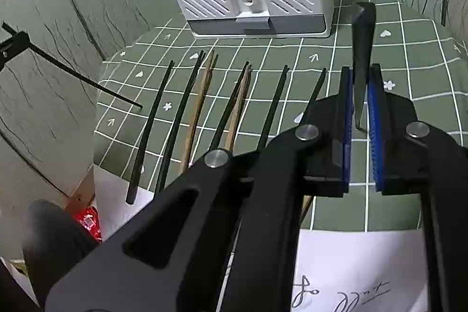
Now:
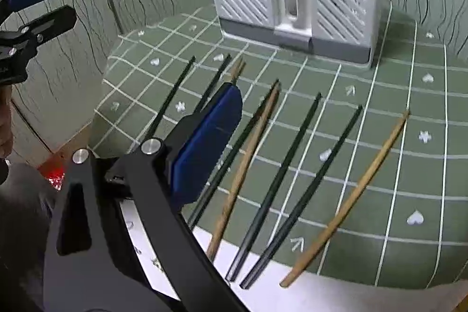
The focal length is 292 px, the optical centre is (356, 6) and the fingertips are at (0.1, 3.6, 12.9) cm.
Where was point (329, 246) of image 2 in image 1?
[316, 201]
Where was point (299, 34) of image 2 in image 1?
[258, 16]
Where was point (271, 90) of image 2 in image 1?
[242, 72]
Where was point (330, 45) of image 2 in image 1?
[287, 20]
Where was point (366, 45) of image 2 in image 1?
[318, 12]
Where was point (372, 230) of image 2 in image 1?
[353, 178]
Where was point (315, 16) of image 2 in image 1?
out of view
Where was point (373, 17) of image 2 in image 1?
out of view
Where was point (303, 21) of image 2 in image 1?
[259, 4]
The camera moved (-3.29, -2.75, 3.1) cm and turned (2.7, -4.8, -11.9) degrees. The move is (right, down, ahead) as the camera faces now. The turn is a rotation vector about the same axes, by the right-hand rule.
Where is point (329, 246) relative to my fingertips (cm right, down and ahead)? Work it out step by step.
Match in image 1: (316, 201)
Lens distortion: too large to triangulate
Estimated depth ≈ 18.7 cm
Right of the camera ≈ -2.4 cm
Down from the camera ≈ 20.8 cm
From the fingertips = (right, down, depth) - fingertips = (-2.4, 20.8, 18.7) - (0.1, 3.6, 12.9) = (-2.5, 17.2, 5.8) cm
Between the fingers? no
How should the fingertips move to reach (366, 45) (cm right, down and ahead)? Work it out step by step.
Match in image 1: (318, 12)
Lens distortion: small
With the camera's turn undone = (318, 12) rotated by (-2.7, 4.8, 11.9) degrees = (341, 20)
Shift in x = 341 - 366 = -25 px
Pixels from centre = 341 - 356 = -15 px
Depth = (focal length × move right - pixels from centre × move ahead) / shift = (292 × (-3.29) - (-15) × 3.1) / (-25) = (-960.68 - (-46.5)) / (-25) = -914.18 / (-25) = 36.6 cm
Right of the camera = (x - centre x) × depth / focal length = (366 - 356) × 36.6 / 292 = 1.3 cm
Down from the camera = (y - centre y) × depth / focal length = (45 - 6) × 36.6 / 292 = 4.9 cm
From the fingertips = (right, down, depth) - fingertips = (1.3, 4.9, 36.6) - (0.1, 3.6, 12.9) = (1.2, 1.3, 23.7) cm
Between the fingers? no
